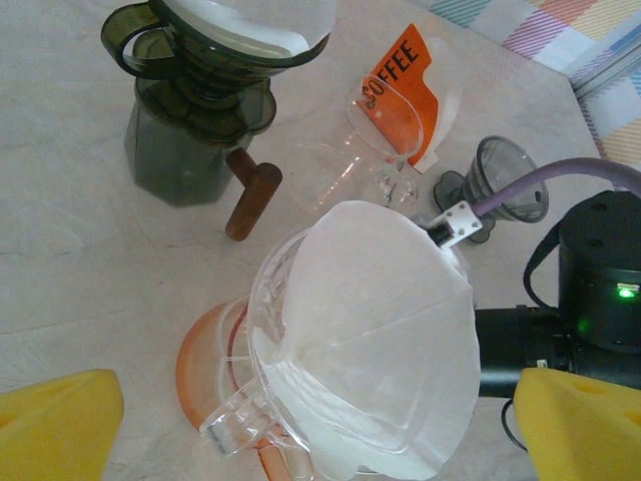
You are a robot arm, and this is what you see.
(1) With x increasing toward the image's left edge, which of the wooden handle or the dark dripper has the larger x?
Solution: The dark dripper.
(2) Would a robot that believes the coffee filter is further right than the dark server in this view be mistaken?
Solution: No.
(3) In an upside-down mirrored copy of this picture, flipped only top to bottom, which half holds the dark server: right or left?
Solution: Left.
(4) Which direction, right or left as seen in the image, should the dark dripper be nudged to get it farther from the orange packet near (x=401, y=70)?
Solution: Left.
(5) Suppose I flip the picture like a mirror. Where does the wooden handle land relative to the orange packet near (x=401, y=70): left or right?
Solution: Right.
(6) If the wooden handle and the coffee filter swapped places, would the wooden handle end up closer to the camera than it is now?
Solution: Yes.
